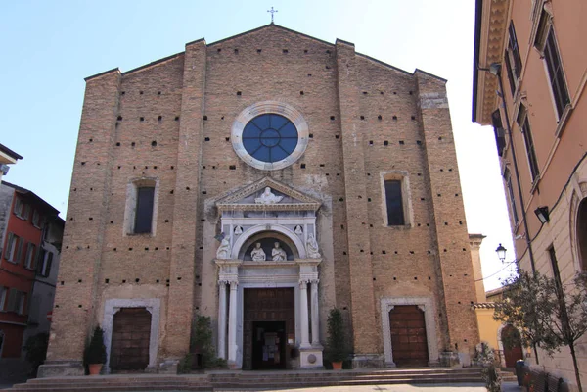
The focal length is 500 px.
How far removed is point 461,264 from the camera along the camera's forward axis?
18.3 metres

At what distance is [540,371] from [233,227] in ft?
35.5

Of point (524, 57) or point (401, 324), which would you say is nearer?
point (524, 57)

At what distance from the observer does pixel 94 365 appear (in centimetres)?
1684

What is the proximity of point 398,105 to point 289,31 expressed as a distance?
5799mm

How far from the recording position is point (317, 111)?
2070cm

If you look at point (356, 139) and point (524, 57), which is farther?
point (356, 139)

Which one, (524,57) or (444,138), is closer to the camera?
(524,57)

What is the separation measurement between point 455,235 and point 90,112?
15.1 meters

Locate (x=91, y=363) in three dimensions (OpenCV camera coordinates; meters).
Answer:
(-6.78, 5.60, 16.86)

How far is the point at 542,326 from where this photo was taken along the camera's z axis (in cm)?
809

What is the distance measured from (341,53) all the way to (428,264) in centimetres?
938

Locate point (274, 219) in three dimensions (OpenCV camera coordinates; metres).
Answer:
(-0.71, 0.86, 18.72)

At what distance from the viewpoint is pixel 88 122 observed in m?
20.2

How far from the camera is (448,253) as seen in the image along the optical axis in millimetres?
18406

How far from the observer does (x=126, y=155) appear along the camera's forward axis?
65.6 ft

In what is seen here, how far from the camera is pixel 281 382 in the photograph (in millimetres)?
14617

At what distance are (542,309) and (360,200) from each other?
1117cm

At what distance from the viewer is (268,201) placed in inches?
739

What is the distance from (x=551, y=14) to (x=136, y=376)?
1417 centimetres

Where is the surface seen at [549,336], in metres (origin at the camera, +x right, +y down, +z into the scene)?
(4.13, 2.27, 8.12)
